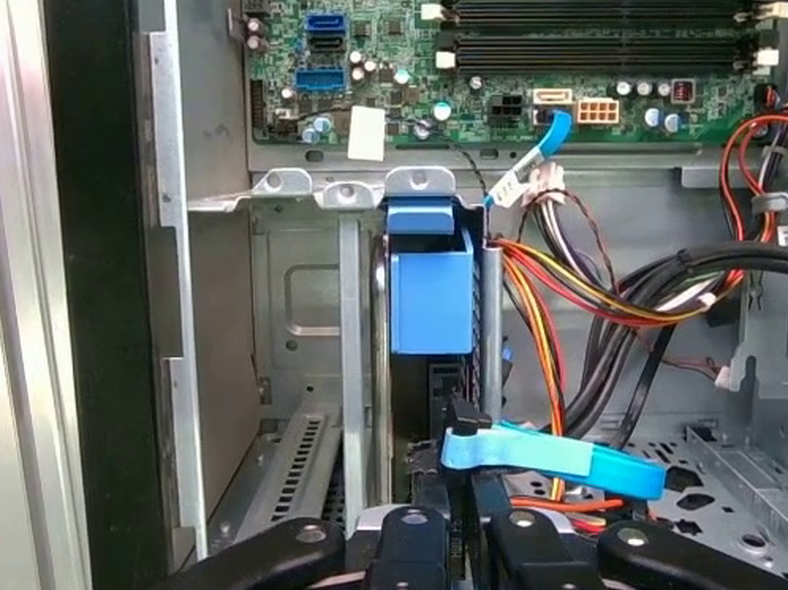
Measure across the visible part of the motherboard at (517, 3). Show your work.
Real size ≈ 24.3 cm
Endpoints: (242, 3), (785, 3)
Size in pixels = 785 - 242 = 543 px
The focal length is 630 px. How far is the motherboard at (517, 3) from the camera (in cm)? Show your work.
Distance from the camera = focal length × real size / size in pixels = 630 × 24.3 / 543 = 28.2 cm
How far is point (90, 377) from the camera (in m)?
0.148
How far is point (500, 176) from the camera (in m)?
0.308
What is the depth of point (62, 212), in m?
0.143
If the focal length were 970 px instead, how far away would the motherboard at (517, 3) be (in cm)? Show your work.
Distance from the camera = focal length × real size / size in pixels = 970 × 24.3 / 543 = 43.4 cm
